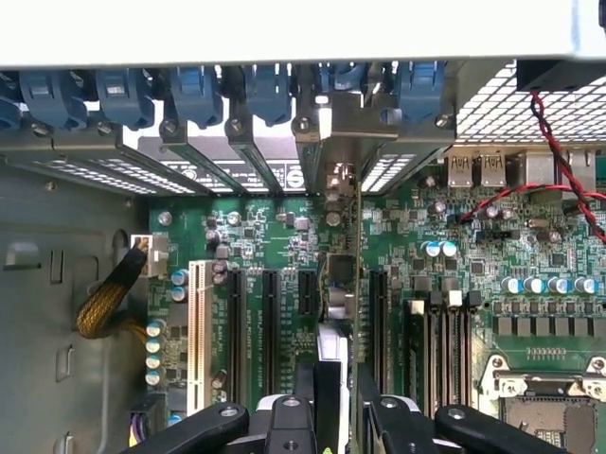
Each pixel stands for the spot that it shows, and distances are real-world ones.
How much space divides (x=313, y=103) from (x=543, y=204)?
17.3cm

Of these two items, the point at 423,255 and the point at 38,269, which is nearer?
the point at 38,269

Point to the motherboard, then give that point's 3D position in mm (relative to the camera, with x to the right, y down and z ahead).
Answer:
[270,237], at (-19, 4, 221)

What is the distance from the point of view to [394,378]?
21.4 cm

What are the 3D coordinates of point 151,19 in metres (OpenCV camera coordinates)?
(-0.029, -0.040, 0.070)

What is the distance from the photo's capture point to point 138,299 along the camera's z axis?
0.710ft

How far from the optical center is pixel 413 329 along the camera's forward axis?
19.9 centimetres

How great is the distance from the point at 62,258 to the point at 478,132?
0.19 metres

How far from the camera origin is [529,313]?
212mm

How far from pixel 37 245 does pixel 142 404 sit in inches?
4.31

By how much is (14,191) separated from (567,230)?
271 mm

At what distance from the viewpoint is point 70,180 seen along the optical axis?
15.6 cm

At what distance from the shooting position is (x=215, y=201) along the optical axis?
0.732ft

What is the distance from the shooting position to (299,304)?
21.0cm

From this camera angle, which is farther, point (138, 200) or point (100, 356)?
point (138, 200)

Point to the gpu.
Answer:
(338, 285)

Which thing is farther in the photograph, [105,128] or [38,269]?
[38,269]

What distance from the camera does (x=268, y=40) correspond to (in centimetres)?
7.0

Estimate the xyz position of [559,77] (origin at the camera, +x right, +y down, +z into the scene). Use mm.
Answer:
(59, -35, 84)
